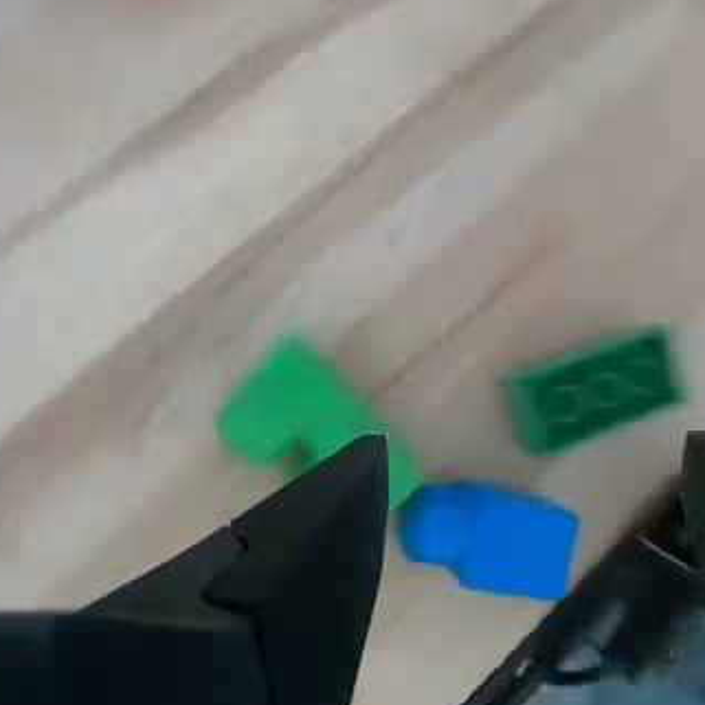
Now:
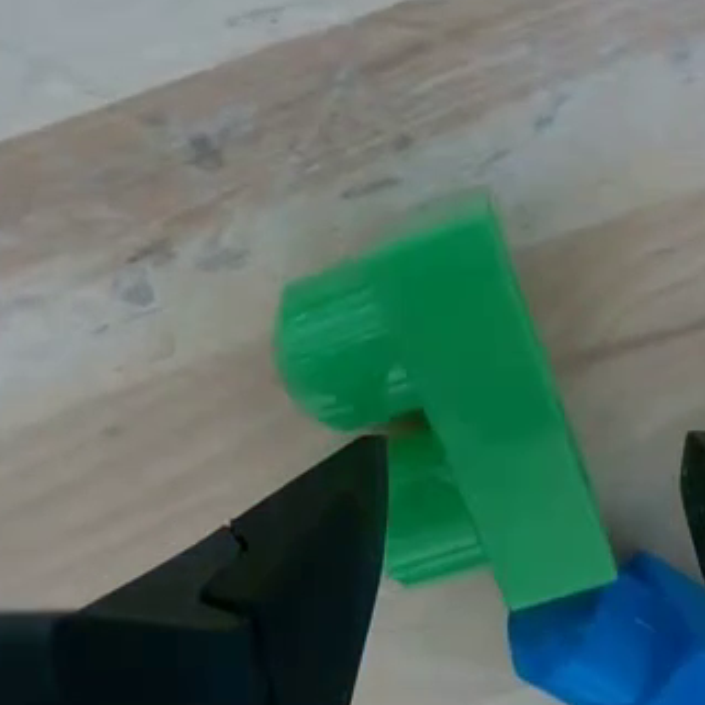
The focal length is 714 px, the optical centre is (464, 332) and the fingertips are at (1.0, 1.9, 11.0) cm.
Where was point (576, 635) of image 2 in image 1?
[420, 521]
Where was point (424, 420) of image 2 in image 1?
[307, 447]
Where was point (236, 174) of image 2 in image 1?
[173, 366]
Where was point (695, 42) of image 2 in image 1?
[366, 222]
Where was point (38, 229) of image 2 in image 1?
[78, 435]
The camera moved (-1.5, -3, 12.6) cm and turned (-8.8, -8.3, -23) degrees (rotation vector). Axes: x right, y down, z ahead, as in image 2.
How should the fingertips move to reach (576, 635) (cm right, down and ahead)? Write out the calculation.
Match in image 1: (420, 521)
Lens distortion: small
With the camera's turn undone = (420, 521) rotated by (8.8, 8.3, 23) degrees = (474, 399)
Parallax in y = 399 - 635 = -236 px
Pixels from centre = 399 - 332 = 67 px
Depth = (focal length * move down - pixels from centre * move ahead) / parallax = (714 * (-3) - 67 * 12.6) / (-236) = (-2142 - 844.2) / (-236) = -2986.2 / (-236) = 12.7 cm
Right of the camera = (x - centre x) * depth / focal length = (576 - 464) * 12.7 / 714 = 2.0 cm
Down from the camera = (y - centre y) * depth / focal length = (635 - 332) * 12.7 / 714 = 5.4 cm
Offset = (right, down, depth) - fingertips = (2.0, 5.4, 12.7) - (1.0, 1.9, 11.0) = (1.0, 3.5, 1.7) cm
Is that point where the fingertips would close? no
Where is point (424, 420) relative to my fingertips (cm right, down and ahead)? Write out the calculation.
Match in image 1: (307, 447)
Lens distortion: small
With the camera's turn undone = (307, 447) rotated by (8.8, 8.3, 23) degrees = (401, 290)
Parallax in y = 290 - 420 = -130 px
Pixels from centre = 290 - 332 = -42 px
Depth = (focal length * move down - pixels from centre * move ahead) / parallax = (714 * (-3) - (-42) * 12.6) / (-130) = (-2142 - (-529.2)) / (-130) = -1612.8 / (-130) = 12.4 cm
Right of the camera = (x - centre x) * depth / focal length = (424 - 464) * 12.4 / 714 = -0.7 cm
Down from the camera = (y - centre y) * depth / focal length = (420 - 332) * 12.4 / 714 = 1.5 cm
Offset = (right, down, depth) - fingertips = (-0.7, 1.5, 12.4) - (1.0, 1.9, 11.0) = (-1.7, -0.4, 1.4) cm
Is that point where the fingertips would close? maybe
